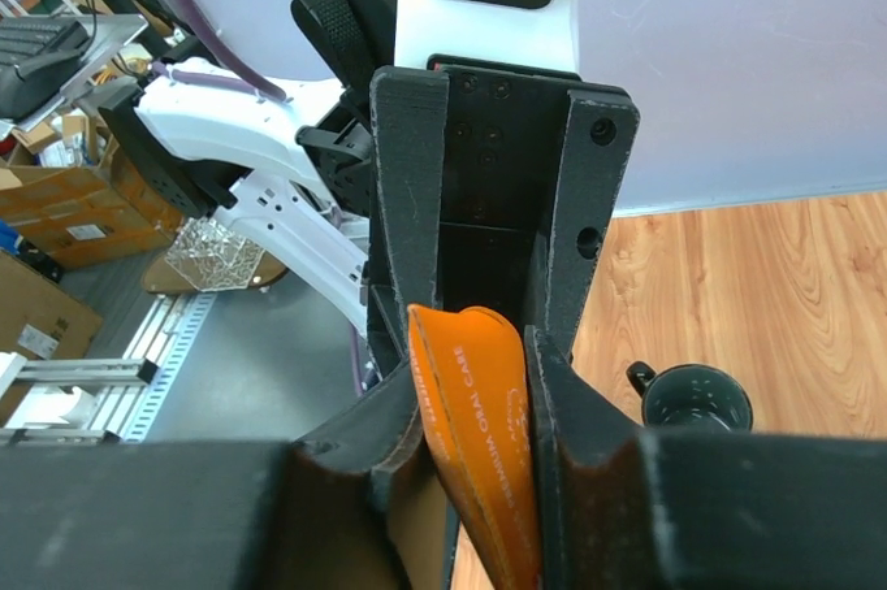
TCP approach distance the mug located at [692, 395] (millimeters) = 167
the mug located at [692, 395] L/R of the jaws = right
